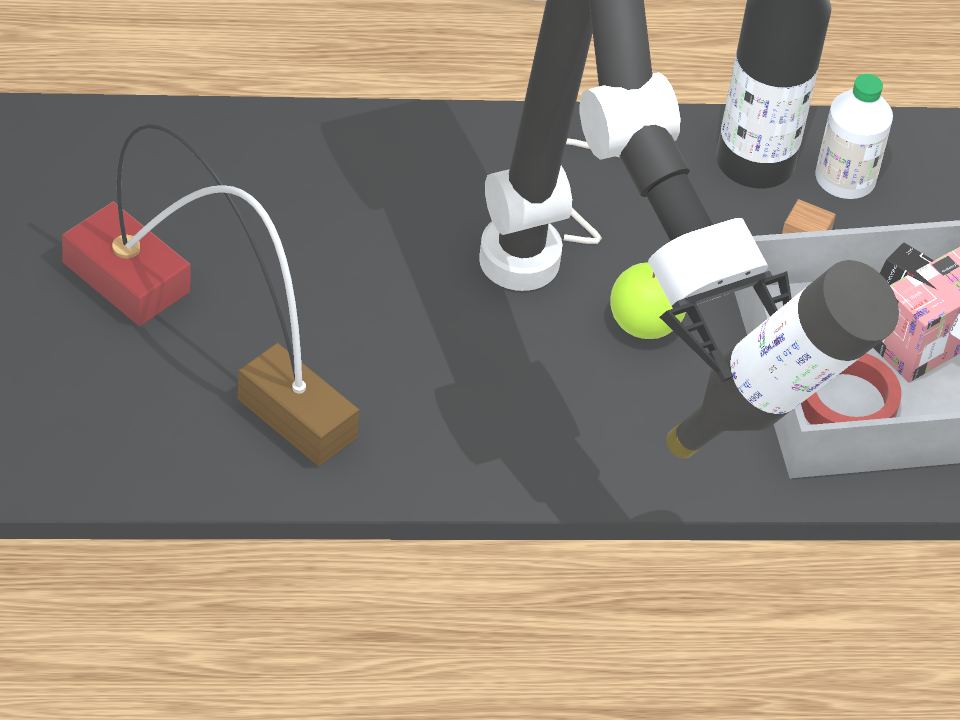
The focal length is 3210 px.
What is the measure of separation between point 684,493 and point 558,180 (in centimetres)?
34.9

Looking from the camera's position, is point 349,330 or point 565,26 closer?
point 565,26

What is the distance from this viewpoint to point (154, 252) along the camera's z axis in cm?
327.8

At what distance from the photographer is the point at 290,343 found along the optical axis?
10.369ft

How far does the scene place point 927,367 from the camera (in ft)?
10.859

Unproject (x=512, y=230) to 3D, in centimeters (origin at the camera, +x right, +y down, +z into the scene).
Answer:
(3.3, -13.2, 327.7)

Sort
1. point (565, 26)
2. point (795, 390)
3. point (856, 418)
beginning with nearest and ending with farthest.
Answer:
point (795, 390)
point (565, 26)
point (856, 418)

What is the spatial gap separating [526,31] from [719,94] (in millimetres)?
311

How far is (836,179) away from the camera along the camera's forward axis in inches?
136.09

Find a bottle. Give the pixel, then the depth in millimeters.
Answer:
[793, 354], 2741 millimeters

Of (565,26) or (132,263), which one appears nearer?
(565,26)

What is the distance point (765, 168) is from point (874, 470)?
15.53 inches

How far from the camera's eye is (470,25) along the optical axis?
4.880m

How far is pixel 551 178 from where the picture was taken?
323.9cm

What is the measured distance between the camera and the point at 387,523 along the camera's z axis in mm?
3141

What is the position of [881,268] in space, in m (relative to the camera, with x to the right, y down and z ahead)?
(0.424, -0.097, 3.390)

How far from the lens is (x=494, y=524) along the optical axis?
3.152 metres

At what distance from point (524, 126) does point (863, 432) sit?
453mm
